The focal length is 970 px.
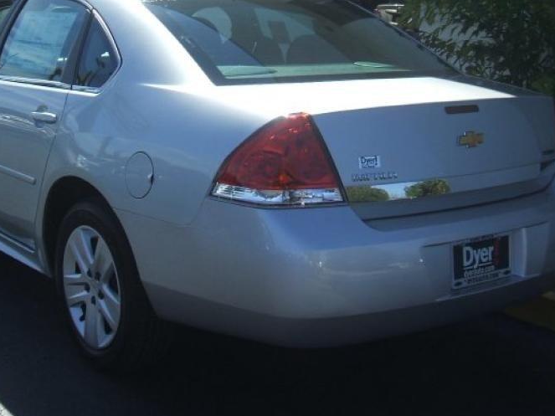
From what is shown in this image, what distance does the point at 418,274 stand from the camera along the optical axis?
3.40m

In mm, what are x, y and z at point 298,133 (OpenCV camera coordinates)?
(72, -256, 3343)

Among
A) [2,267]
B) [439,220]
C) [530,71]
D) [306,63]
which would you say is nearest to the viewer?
[439,220]

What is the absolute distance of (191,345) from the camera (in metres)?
4.47

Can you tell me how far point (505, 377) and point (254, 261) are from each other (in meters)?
1.55

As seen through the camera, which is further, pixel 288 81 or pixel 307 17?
pixel 307 17

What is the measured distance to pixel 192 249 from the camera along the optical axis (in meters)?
3.43

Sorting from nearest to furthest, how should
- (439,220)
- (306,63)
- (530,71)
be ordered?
(439,220) → (306,63) → (530,71)

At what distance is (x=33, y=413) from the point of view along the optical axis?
3723 mm

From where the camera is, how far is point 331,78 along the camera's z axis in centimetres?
393

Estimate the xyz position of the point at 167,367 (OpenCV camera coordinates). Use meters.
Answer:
(-0.47, 0.69, 4.18)

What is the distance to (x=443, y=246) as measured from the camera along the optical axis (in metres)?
3.47

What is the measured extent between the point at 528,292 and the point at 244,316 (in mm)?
1183

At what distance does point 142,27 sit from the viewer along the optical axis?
4.02 meters

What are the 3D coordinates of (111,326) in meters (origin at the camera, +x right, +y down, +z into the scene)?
(-0.68, 0.49, 3.96)

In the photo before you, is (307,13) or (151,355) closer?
(151,355)

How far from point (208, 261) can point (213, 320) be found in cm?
25

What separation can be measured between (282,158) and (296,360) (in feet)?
4.42

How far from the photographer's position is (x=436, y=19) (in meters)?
8.24

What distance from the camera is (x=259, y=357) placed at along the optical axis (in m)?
4.38

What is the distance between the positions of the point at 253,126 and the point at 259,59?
30.7 inches

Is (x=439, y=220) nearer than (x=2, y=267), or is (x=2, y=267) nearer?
(x=439, y=220)

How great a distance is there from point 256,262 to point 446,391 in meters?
1.27
